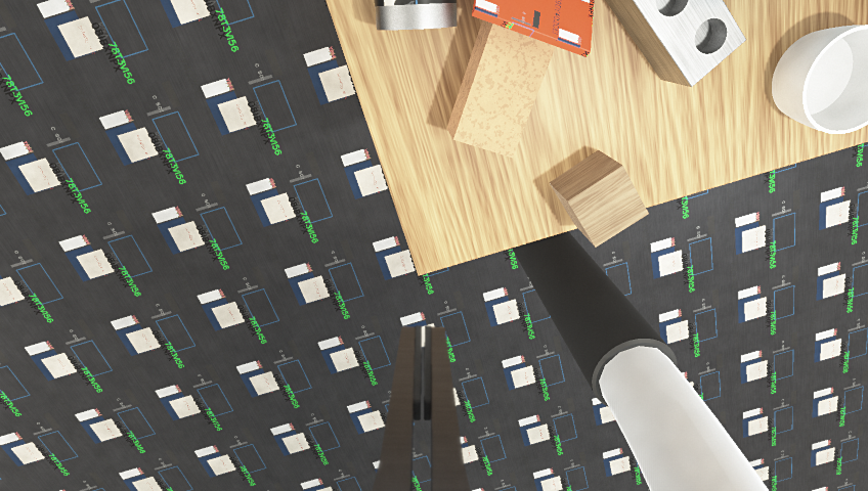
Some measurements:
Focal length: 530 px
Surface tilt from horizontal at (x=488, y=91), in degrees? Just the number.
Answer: 0
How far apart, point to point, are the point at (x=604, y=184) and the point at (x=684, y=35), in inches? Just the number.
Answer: 4.7
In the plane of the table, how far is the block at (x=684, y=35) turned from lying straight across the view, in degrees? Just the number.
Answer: 47
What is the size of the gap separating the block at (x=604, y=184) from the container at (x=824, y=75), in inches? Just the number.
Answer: 5.6
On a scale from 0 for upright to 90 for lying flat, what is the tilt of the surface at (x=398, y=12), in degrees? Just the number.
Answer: 62
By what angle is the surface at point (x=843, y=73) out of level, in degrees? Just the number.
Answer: 0
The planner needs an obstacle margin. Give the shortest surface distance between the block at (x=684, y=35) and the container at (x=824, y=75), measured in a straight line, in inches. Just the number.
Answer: 2.5
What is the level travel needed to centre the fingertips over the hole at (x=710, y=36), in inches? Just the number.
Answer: 9.4
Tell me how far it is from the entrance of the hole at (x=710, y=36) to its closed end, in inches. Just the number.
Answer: 0.8
